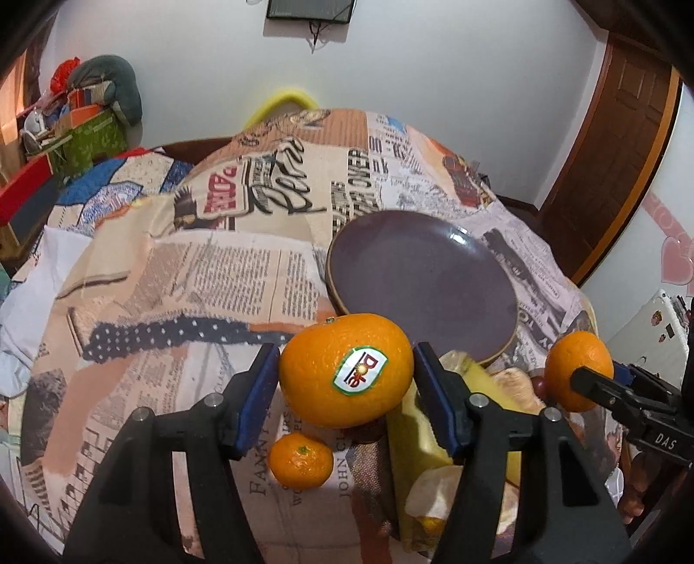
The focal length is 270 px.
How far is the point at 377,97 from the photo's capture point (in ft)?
3.975

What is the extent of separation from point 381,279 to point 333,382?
0.162 metres

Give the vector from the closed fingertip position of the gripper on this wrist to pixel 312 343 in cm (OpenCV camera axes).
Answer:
(-1.4, -1.1, -3.0)

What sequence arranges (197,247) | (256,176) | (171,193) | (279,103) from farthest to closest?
(279,103) > (256,176) > (171,193) > (197,247)

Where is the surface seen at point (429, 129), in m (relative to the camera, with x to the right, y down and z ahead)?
(0.498, -0.921, 1.398)

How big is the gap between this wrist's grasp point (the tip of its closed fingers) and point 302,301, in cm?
8.8

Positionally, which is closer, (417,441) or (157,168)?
(417,441)

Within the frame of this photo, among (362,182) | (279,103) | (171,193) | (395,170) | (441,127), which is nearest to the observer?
(171,193)

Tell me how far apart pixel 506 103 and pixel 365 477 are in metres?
2.000

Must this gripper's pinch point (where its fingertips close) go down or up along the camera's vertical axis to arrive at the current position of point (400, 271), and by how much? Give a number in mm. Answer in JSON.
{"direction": "up", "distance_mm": 43}

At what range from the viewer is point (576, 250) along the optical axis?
4.977ft

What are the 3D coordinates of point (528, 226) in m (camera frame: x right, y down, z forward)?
(1.487, -0.444, 1.798)

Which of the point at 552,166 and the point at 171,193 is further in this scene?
the point at 552,166

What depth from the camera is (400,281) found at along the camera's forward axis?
24.8cm

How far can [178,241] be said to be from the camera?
0.225m

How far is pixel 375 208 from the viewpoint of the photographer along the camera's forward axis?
14.66 inches

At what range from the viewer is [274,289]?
21.0 cm

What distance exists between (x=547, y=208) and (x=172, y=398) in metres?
2.586

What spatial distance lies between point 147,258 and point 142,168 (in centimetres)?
67.4

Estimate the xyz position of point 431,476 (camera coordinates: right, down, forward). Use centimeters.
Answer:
(3.9, 9.1, 9.4)

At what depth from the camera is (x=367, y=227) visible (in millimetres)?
277

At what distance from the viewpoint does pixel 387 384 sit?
0.094 metres

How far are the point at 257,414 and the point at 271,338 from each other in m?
0.100

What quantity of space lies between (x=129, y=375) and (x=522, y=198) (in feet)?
8.437

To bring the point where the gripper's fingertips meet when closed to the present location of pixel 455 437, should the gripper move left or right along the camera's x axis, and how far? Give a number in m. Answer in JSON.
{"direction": "right", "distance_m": 0.031}

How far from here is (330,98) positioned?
3.891 feet

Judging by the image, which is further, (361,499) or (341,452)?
(341,452)
